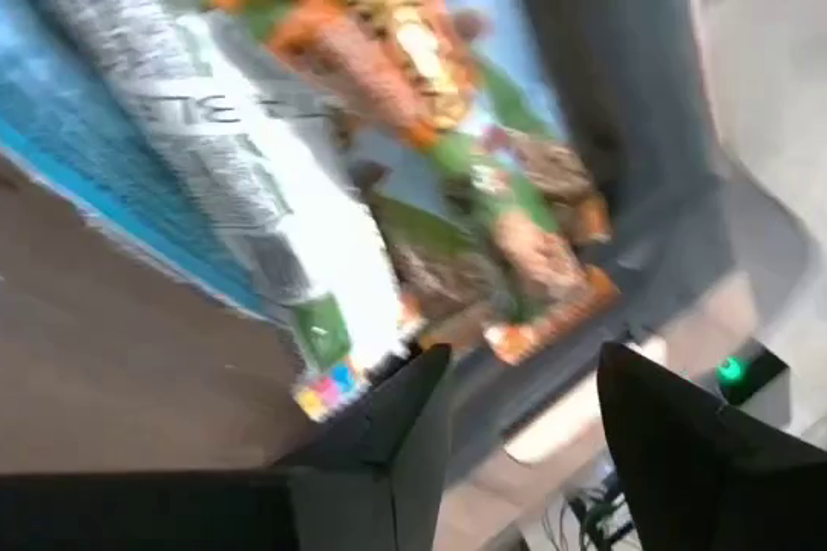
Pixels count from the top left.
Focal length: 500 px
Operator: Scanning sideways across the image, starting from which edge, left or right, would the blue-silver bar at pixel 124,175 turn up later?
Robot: right
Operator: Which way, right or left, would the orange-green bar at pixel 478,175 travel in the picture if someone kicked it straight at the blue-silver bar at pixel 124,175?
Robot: left
